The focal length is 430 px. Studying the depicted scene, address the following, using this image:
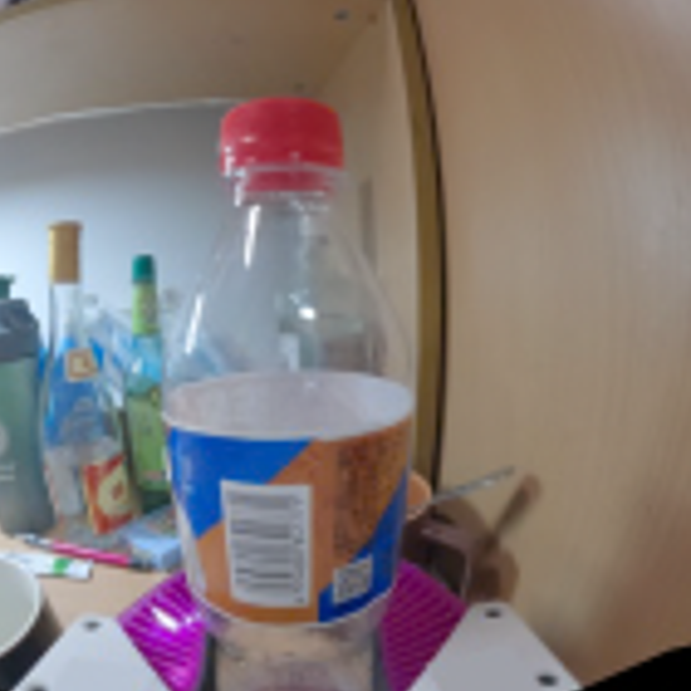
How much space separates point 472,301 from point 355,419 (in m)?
0.21

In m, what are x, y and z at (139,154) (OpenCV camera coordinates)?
(-0.306, -0.306, 0.561)

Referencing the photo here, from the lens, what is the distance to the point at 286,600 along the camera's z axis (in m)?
0.08

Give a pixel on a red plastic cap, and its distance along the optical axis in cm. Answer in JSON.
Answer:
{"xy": [281, 144], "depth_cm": 7.9}

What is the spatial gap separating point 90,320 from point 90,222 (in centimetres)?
29.4

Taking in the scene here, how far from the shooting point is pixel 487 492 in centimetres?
25.0

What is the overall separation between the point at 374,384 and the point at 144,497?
36.5 centimetres

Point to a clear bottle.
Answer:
[286,453]

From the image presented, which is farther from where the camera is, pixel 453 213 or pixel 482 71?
pixel 453 213

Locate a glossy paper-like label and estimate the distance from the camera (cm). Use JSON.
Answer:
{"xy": [286, 492], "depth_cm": 7.2}

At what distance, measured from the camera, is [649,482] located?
0.14 m

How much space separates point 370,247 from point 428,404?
0.480ft

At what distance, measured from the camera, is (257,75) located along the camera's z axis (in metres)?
0.43

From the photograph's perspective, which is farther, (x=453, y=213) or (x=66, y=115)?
(x=66, y=115)

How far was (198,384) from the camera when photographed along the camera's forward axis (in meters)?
0.07

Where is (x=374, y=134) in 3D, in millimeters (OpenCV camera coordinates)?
(29, -179, 332)

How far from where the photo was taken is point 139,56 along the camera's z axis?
1.070ft

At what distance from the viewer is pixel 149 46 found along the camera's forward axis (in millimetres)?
310

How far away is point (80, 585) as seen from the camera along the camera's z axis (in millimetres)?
245

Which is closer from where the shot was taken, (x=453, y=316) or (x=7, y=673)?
(x=7, y=673)
